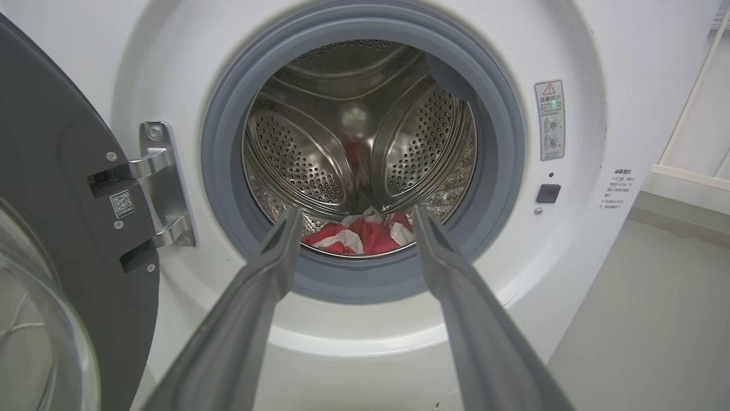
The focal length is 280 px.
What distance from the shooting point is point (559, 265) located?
1.113ft

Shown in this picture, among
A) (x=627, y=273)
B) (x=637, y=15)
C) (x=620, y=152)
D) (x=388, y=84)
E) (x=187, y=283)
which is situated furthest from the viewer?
(x=627, y=273)

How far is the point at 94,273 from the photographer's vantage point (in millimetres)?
220

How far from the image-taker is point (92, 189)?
216 millimetres

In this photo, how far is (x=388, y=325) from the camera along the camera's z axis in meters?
0.400

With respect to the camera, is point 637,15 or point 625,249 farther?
point 625,249

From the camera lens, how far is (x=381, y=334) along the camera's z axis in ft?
1.330

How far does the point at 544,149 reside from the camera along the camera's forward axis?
0.963 ft

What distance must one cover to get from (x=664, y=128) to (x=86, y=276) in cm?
54.0

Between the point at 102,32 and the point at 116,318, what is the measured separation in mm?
241

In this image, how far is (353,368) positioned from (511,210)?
31.4 centimetres

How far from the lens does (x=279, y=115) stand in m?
0.638

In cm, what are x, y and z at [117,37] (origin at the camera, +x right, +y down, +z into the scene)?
(-19.7, -12.9, 21.6)

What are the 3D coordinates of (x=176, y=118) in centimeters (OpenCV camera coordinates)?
(-17.9, -7.6, 26.6)

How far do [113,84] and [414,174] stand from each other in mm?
597

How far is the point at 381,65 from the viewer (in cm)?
59.3

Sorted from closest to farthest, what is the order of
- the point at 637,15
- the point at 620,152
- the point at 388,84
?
the point at 637,15 → the point at 620,152 → the point at 388,84

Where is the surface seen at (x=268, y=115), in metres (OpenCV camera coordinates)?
(-0.216, -0.187, 0.640)

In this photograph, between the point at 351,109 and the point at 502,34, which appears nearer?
the point at 502,34

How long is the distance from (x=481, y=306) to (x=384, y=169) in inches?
25.60

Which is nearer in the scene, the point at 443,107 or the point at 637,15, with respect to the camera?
the point at 637,15

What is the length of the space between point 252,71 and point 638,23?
335mm

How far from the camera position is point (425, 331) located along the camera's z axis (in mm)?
404
